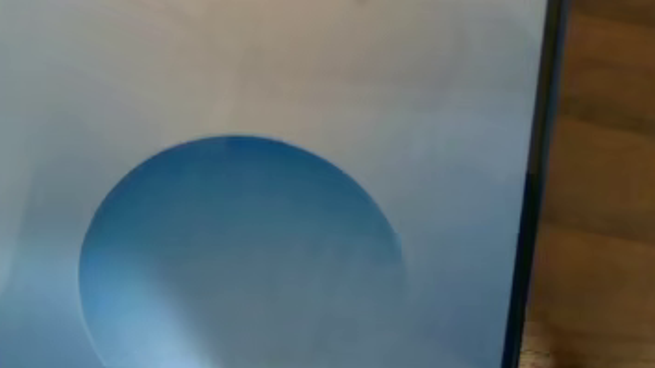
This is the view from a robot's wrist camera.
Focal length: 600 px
Tell me how far into the scene the spot at pixel [400, 124] sits, measured from the camera.
8.0cm
From this vantage point, how far off is the spot at pixel [197, 344]?
8.7cm
For this image, determine the depth of the spot at pixel [504, 233].
8.5cm
